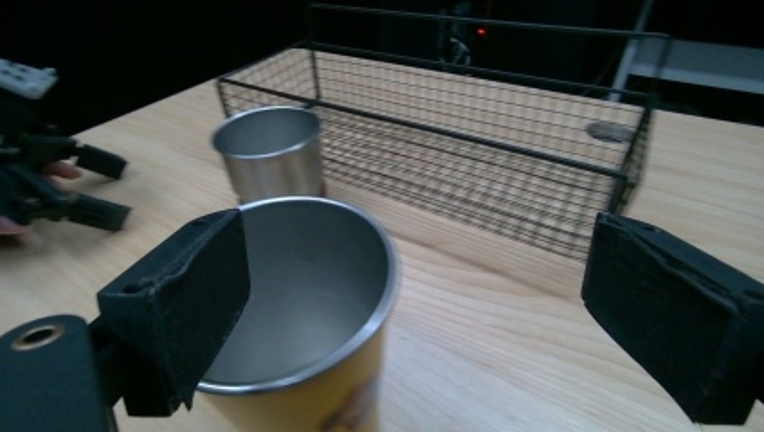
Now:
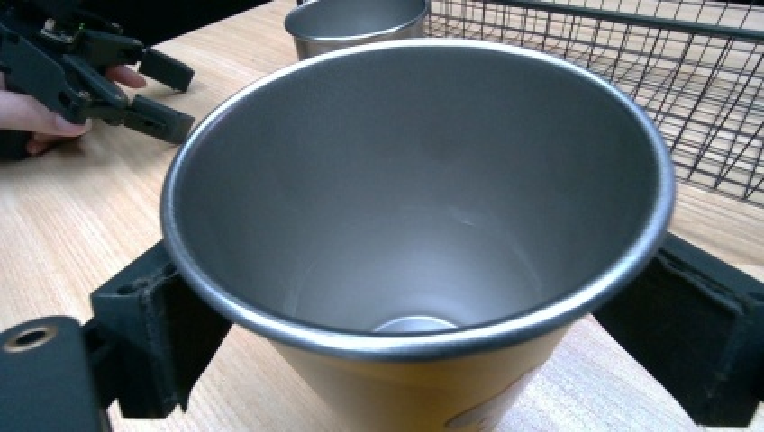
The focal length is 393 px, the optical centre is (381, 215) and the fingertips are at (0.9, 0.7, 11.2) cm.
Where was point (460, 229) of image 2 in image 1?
[331, 302]
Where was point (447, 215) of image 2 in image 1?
[321, 293]
